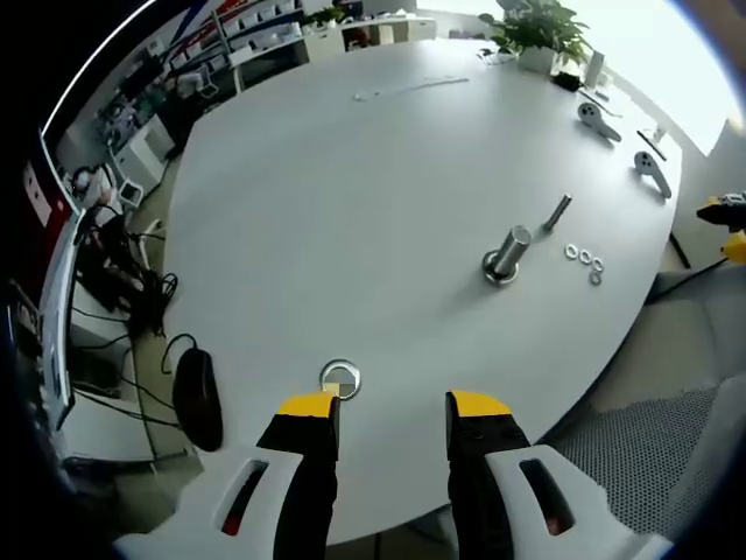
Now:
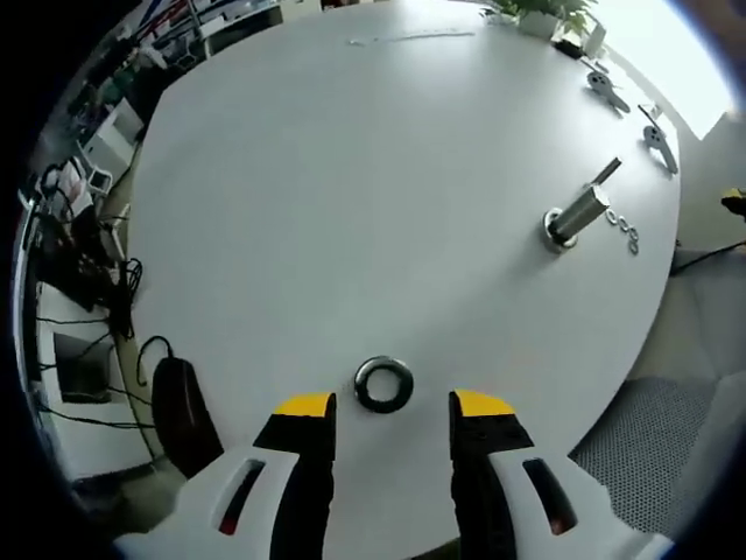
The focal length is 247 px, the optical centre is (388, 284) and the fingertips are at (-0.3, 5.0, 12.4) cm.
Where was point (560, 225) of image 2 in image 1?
[496, 264]
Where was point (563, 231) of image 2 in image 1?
[500, 269]
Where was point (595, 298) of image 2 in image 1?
[540, 327]
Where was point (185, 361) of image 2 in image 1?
[206, 352]
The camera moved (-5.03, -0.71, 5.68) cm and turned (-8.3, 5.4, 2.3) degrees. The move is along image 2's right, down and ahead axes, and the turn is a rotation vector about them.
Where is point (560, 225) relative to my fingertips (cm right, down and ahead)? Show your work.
In image 1: (496, 264)
Lens distortion: too large to triangulate
Depth ≈ 14.2 cm
Right of the camera ≈ 12.2 cm
Down from the camera ≈ -4.2 cm
From the fingertips = (right, down, depth) − fingertips = (12.2, -4.2, 14.2) − (-0.3, 5.0, 12.4) = (12.5, -9.2, 1.8) cm
Would closing now pinch that exact spot? no
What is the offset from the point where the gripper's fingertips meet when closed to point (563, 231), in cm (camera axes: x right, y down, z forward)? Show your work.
In image 1: (500, 269)
Lens distortion: too large to triangulate
Depth ≈ 14.2 cm
Right of the camera ≈ 12.5 cm
Down from the camera ≈ -3.8 cm
From the fingertips = (right, down, depth) − fingertips = (12.5, -3.8, 14.2) − (-0.3, 5.0, 12.4) = (12.8, -8.8, 1.8) cm
Would closing now pinch that exact spot? no
